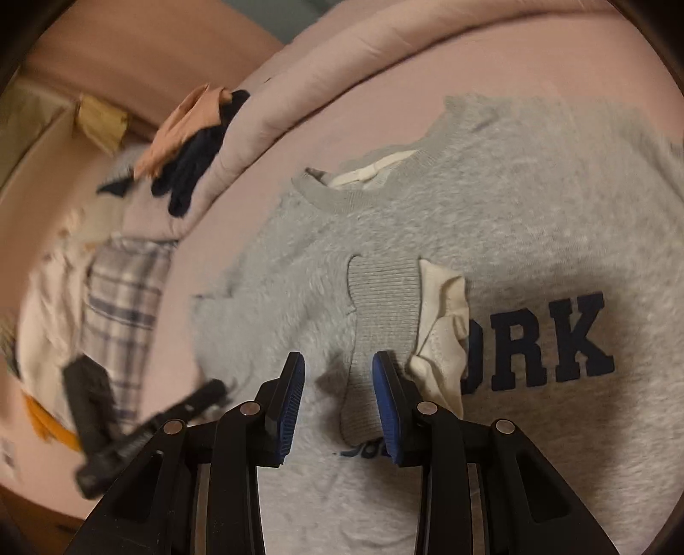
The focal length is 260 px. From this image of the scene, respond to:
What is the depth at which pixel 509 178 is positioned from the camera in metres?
0.092

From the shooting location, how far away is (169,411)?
13.7 centimetres

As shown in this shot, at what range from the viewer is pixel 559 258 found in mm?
70

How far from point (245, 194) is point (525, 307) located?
382 millimetres

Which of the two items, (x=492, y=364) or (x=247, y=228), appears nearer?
(x=492, y=364)

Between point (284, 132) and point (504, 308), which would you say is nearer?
point (504, 308)

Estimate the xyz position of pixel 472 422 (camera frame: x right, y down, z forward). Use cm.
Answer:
(4.7, 4.6, 7.8)

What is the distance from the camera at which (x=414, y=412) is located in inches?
2.96

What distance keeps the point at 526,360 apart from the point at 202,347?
0.277 meters

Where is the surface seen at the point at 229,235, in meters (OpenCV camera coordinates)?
(-0.153, -0.079, 0.335)

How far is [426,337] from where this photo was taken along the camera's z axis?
4.03 inches

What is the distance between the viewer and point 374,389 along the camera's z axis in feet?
0.333

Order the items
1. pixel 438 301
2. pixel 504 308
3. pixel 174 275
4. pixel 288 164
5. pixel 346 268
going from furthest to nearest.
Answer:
pixel 174 275 → pixel 288 164 → pixel 346 268 → pixel 438 301 → pixel 504 308

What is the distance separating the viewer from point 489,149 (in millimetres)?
103

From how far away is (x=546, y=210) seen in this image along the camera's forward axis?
0.077 m

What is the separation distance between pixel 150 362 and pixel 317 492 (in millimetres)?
573

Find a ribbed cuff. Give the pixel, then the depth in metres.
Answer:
[381, 308], 0.122 metres

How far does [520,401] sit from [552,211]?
0.072m

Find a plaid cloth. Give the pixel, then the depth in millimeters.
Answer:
(124, 308), 521 millimeters
